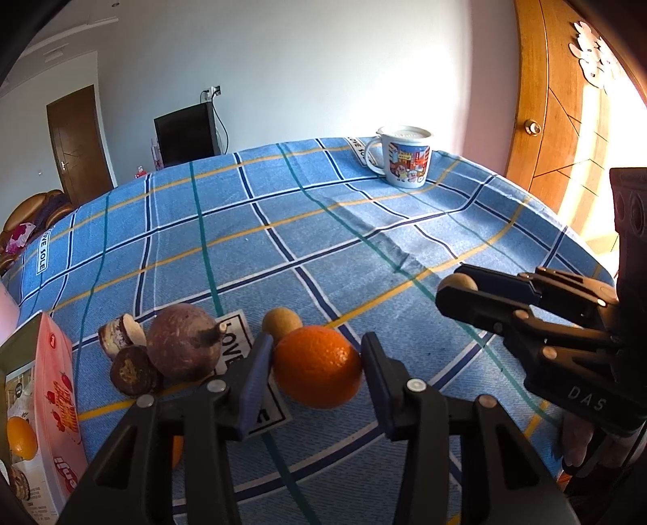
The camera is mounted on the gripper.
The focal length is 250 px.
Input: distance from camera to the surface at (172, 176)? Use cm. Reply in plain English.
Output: It's 31.7 centimetres away.
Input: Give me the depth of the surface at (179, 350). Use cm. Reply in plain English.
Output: That's 11.5 centimetres.
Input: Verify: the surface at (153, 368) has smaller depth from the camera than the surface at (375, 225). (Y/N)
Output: Y
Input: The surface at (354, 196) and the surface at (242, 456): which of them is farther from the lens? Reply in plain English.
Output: I think the surface at (354, 196).
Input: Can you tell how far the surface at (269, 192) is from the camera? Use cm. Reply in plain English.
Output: Roughly 34.5 centimetres.
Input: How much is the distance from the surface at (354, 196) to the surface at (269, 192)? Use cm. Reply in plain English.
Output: Somewhere around 12.3 centimetres.
